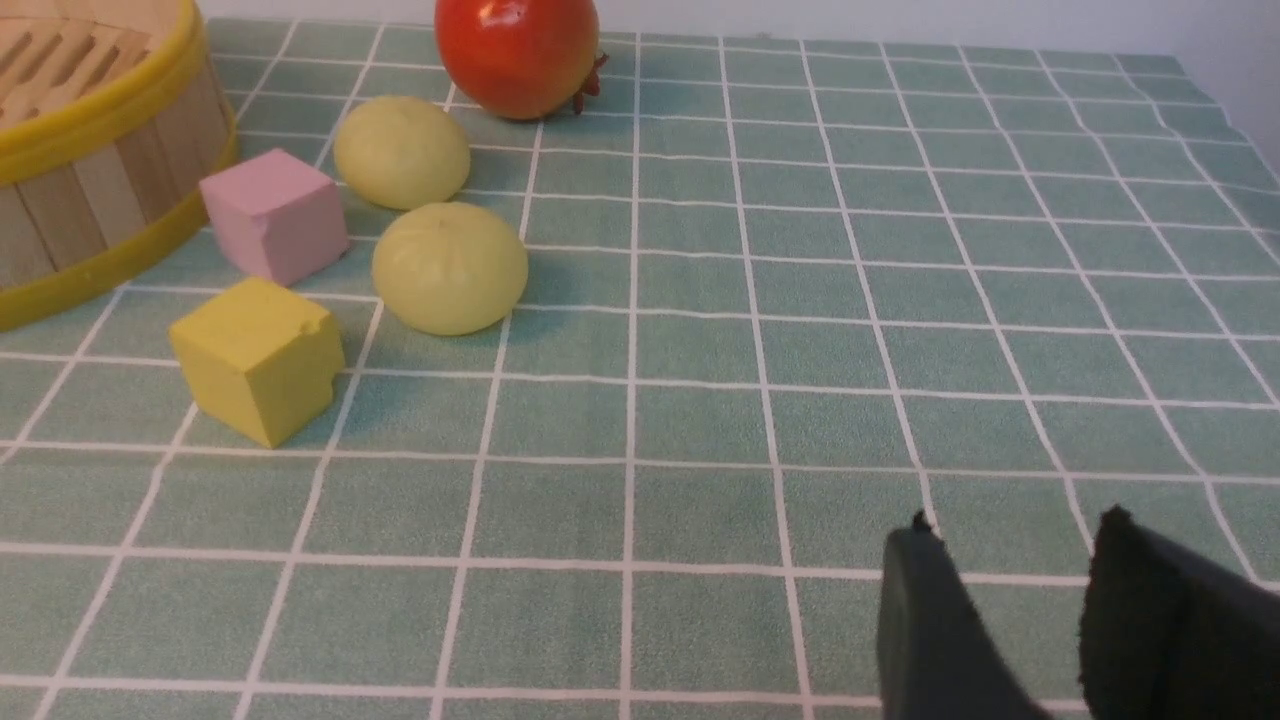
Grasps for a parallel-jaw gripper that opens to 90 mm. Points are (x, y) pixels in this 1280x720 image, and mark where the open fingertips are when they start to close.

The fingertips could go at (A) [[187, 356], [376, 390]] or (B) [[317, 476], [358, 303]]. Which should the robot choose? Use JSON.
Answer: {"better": "A", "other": "slips"}

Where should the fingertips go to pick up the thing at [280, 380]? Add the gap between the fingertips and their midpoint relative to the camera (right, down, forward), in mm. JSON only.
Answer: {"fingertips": [[142, 394], [393, 372]], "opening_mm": 79, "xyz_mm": [-131, 2, 307]}

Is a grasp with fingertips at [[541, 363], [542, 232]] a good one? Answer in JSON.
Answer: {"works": false, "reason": "slips"}

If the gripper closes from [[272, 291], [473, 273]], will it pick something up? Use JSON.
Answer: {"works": false, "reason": "finger_hits_object"}

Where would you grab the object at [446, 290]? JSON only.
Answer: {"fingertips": [[351, 302], [553, 283]]}

